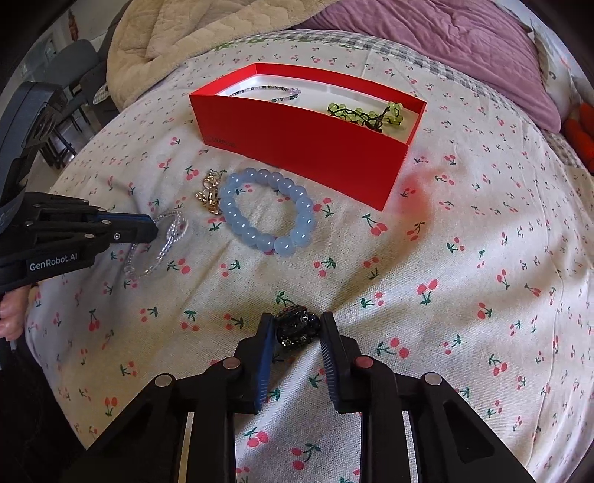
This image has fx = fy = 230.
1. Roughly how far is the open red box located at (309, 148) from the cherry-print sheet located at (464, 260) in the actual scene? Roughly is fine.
5 in
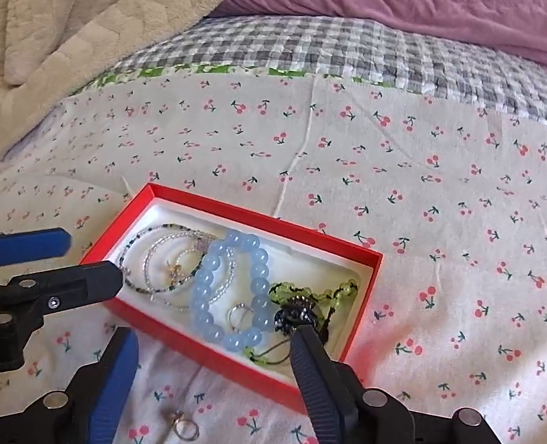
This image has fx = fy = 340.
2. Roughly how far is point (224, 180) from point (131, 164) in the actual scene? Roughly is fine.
4 in
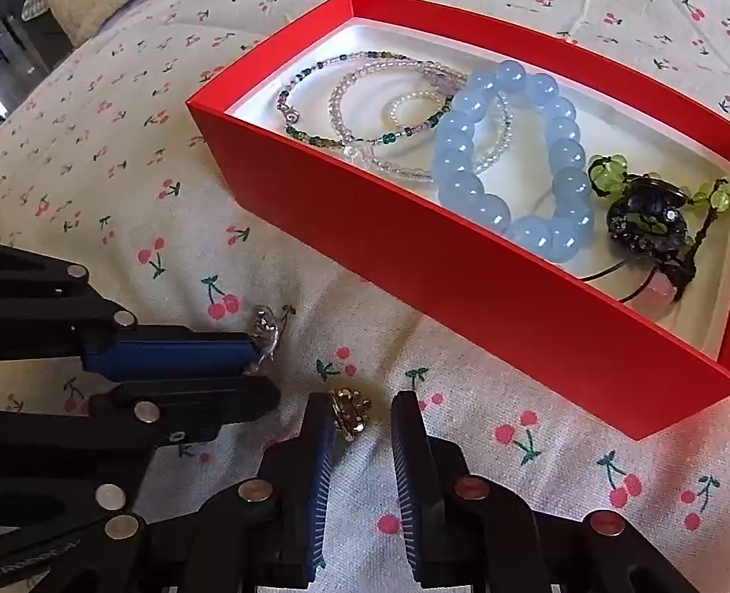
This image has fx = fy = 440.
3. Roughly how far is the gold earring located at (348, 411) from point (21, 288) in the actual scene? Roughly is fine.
4 in
